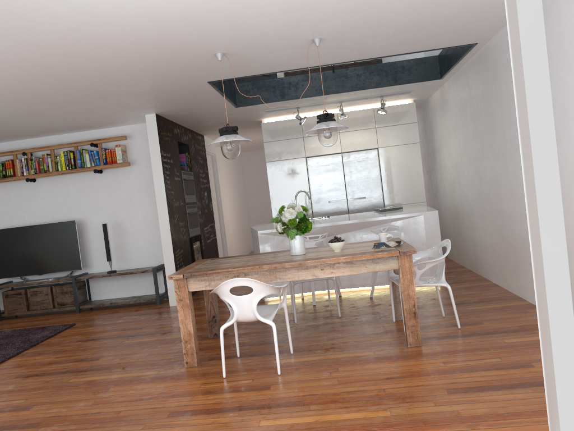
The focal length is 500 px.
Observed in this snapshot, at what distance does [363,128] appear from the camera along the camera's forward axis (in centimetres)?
769

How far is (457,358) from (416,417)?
0.91 meters

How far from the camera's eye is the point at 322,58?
4.74 meters

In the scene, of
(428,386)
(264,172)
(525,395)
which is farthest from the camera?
(264,172)

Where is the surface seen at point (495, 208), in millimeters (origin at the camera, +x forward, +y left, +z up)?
(5256, -2202, 74)

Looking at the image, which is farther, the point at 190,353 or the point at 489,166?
the point at 489,166

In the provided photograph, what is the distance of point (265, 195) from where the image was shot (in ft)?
41.0

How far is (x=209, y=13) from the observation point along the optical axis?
333 cm

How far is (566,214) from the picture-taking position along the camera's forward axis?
3666mm

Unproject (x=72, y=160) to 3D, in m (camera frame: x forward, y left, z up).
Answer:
(6.91, 2.99, 0.77)

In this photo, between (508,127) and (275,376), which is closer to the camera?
(275,376)

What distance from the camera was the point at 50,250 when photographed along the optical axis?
22.9ft

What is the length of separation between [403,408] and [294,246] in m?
1.74

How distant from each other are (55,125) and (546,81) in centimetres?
614

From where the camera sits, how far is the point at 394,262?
3734 millimetres

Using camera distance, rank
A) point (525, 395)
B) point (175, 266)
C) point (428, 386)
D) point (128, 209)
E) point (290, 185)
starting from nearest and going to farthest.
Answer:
point (525, 395)
point (428, 386)
point (175, 266)
point (128, 209)
point (290, 185)

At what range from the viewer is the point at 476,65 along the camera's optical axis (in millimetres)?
5336

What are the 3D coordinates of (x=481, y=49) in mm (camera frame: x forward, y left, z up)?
(5094, -1996, 1703)

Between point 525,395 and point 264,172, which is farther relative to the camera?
point 264,172

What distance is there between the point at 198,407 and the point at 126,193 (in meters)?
4.58

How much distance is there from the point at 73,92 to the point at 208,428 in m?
3.62

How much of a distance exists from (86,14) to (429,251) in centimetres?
324

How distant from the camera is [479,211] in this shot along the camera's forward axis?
5.82m
